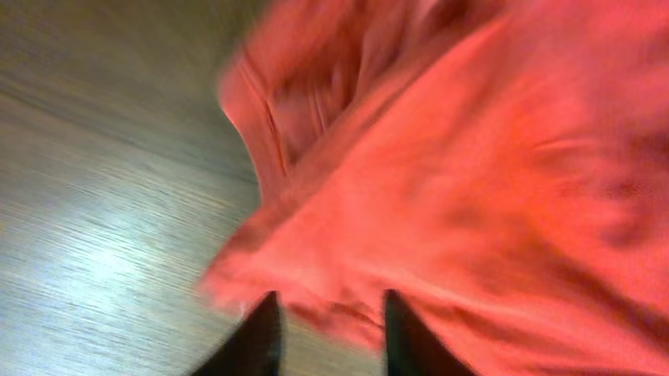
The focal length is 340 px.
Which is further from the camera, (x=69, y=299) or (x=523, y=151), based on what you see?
(x=69, y=299)

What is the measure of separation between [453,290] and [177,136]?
6.37 inches

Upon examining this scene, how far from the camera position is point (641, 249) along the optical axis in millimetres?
159

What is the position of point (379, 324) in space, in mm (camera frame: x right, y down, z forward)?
(25, 76, 189)

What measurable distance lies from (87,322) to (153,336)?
0.044m

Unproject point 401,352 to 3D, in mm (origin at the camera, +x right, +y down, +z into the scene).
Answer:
(13, 33, 68)

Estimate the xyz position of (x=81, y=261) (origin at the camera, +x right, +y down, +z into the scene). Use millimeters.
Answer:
(-151, 43, 199)

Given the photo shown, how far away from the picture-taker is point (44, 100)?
172 millimetres

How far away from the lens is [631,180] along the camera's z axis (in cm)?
15.1

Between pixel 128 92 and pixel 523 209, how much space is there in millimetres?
200

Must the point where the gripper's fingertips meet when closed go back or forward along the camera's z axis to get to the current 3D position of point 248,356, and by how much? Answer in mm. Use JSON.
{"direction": "back", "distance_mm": 34}

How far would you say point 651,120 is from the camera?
5.63 inches

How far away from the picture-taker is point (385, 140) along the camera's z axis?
155 mm

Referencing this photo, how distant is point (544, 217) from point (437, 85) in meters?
0.082

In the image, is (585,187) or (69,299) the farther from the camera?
(69,299)

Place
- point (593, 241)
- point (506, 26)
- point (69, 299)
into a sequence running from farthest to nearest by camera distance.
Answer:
1. point (69, 299)
2. point (593, 241)
3. point (506, 26)

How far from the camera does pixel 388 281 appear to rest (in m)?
0.178

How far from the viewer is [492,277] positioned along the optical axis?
17.1 centimetres

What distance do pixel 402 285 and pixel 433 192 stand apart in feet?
0.174

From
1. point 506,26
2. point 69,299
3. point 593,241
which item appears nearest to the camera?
point 506,26

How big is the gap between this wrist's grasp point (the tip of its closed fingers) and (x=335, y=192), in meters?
0.077

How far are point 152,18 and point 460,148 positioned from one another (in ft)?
0.504

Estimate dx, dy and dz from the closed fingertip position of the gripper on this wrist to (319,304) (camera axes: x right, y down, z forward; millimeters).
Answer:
(-8, 30, 93)

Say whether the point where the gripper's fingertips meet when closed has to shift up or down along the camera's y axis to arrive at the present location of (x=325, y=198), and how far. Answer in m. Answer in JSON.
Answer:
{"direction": "up", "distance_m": 0.029}

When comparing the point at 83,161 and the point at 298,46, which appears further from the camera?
the point at 83,161

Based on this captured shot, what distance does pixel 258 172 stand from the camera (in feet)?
0.564

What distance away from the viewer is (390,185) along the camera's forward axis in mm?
163
